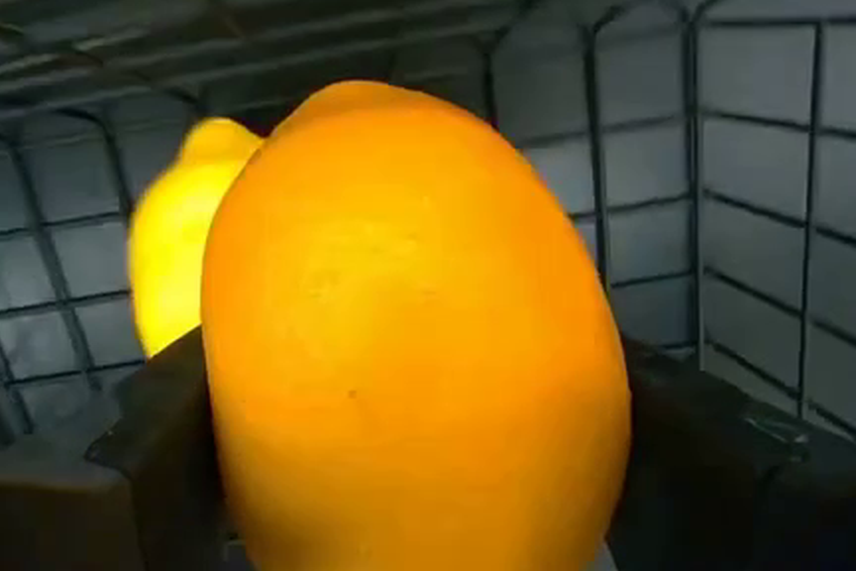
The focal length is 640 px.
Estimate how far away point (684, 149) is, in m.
0.179
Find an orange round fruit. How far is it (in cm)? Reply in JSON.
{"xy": [413, 351], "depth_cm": 6.8}
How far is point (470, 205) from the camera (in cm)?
7.2
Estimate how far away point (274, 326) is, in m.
0.071
